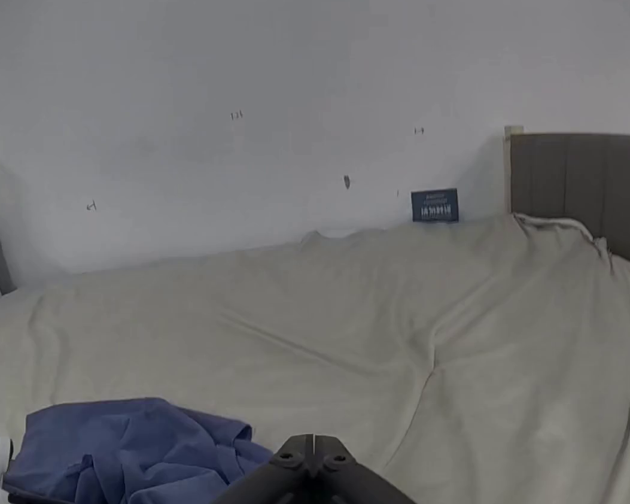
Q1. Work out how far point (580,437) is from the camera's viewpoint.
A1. Somewhere near 23.5 cm.

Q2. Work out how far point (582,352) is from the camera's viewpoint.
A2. Somewhere near 34.4 cm.

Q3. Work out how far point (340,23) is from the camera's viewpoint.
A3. Somewhere near 100.0 cm.

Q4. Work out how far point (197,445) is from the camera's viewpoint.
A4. Somewhere near 29.2 cm.

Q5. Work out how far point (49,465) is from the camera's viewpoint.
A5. Somewhere near 26.2 cm.

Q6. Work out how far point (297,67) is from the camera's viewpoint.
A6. Somewhere near 104.2 cm.

